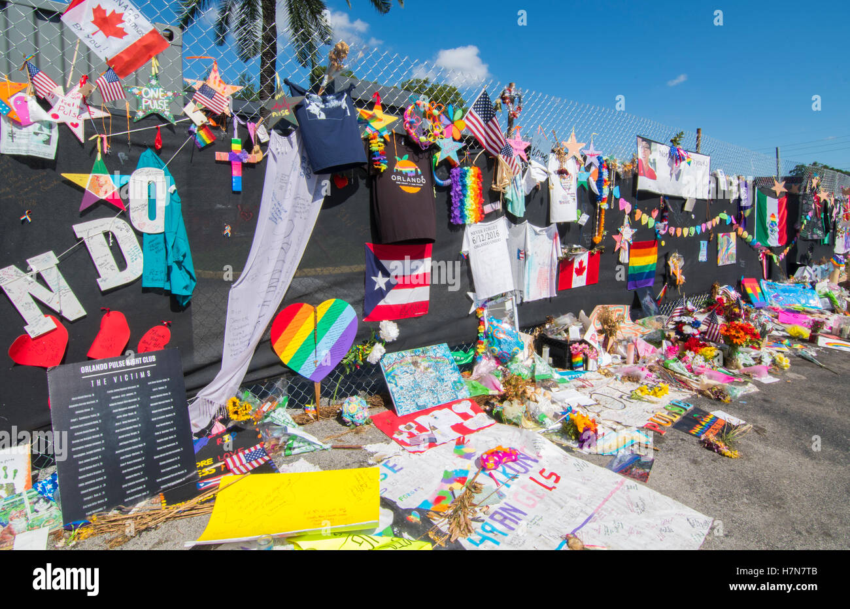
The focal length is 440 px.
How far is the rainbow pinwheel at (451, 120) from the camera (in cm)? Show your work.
Edge pixels: (450, 104), (455, 140)
Real size ≈ 35.3 cm
Size in pixels = sqrt((455 - 450)^2 + (140 - 104)^2) = 36 px
Distance from the camera = focal length * real size / size in pixels = 440 * 35.3 / 36 = 431.4 cm
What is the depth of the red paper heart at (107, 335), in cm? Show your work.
Edge pixels: (118, 311), (99, 359)
Real size ≈ 35.1 cm
Size in pixels = sqrt((118 - 99)^2 + (359 - 311)^2) = 52 px
Distance from the camera = focal length * real size / size in pixels = 440 * 35.1 / 52 = 297.0 cm
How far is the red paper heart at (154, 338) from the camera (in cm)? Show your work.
Edge pixels: (139, 340), (169, 340)
Real size ≈ 21.4 cm
Size in pixels = 169 - 139 = 30 px
Distance from the camera = focal length * real size / size in pixels = 440 * 21.4 / 30 = 313.9 cm
